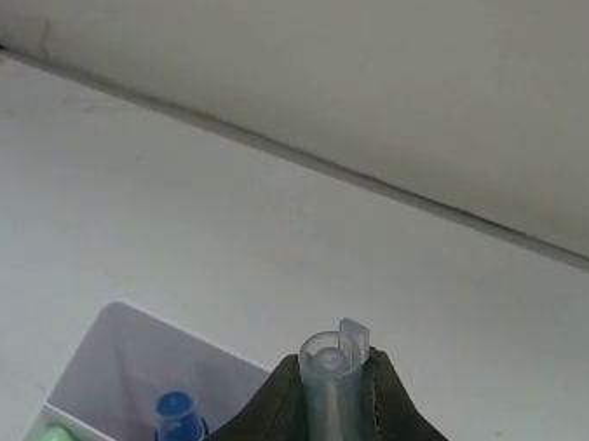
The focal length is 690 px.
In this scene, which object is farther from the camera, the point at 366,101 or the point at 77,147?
the point at 77,147

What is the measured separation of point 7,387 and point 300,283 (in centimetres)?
19.7

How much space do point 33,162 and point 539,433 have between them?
0.452m

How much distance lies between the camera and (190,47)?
2.059 feet

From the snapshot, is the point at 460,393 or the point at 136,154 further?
the point at 136,154

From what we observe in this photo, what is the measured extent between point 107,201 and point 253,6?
0.191m

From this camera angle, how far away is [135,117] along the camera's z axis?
25.49 inches

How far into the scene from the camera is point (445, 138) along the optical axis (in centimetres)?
52.8

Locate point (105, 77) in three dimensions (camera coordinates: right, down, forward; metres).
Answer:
(-0.188, -0.142, 0.725)

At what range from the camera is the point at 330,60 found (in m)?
0.547

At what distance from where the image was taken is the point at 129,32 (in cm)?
66.0

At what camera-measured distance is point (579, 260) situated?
0.498m

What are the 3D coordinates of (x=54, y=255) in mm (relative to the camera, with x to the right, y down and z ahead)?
(-173, 26, 517)

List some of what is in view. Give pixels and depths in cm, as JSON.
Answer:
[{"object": "blue-capped tube", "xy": [176, 419], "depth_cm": 26.0}]

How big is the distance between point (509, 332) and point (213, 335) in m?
0.197

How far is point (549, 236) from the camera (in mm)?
522

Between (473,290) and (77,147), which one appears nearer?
(473,290)

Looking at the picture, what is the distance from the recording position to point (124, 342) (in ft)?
1.027
